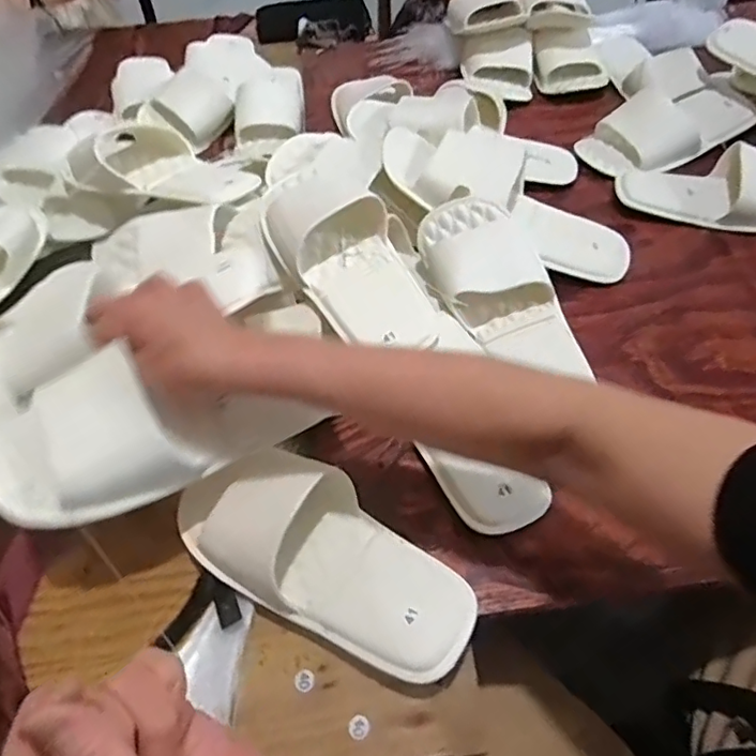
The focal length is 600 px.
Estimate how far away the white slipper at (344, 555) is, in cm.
42.5
